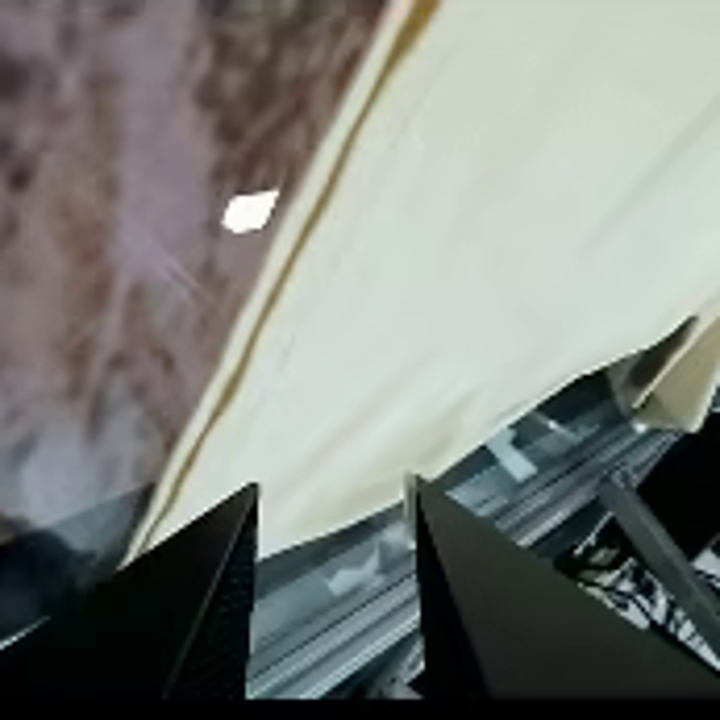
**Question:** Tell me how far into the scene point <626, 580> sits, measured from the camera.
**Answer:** 87 cm

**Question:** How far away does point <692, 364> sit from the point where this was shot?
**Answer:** 65 cm

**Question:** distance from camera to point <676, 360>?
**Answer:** 63 cm

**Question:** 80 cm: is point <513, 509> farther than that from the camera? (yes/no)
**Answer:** no

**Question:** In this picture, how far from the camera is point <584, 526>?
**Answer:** 77 cm

